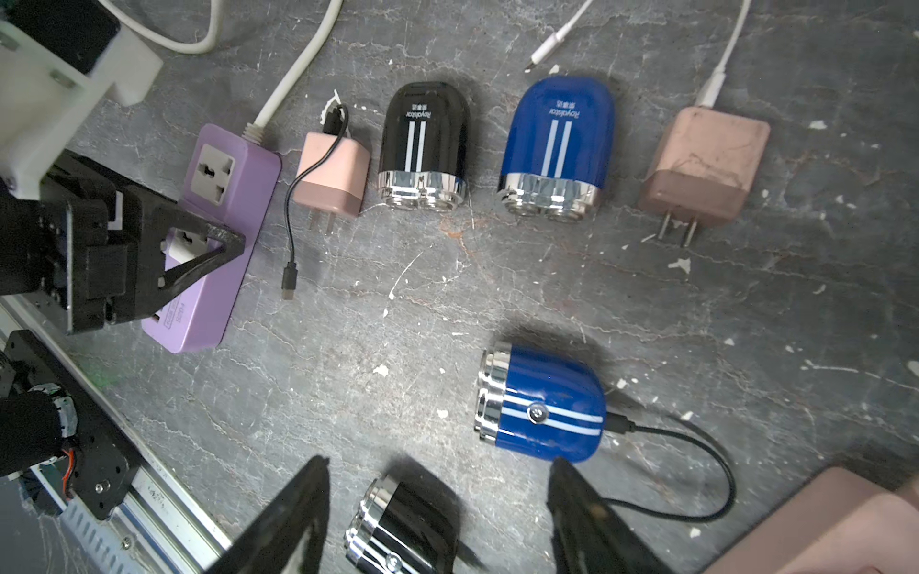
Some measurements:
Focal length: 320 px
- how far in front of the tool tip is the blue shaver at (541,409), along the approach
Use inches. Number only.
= 2.6
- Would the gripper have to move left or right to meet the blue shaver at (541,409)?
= right
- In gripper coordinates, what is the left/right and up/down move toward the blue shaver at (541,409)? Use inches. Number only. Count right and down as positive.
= 2.0, 1.8
